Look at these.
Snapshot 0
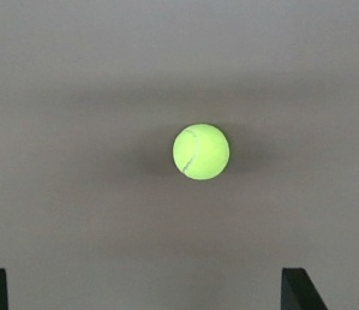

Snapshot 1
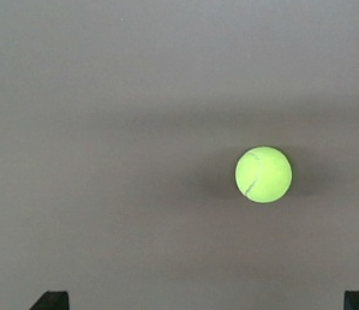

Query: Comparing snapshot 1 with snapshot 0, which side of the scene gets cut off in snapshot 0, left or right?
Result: Left
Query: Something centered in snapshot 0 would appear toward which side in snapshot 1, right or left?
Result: Right
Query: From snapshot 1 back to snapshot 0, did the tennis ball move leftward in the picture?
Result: Yes
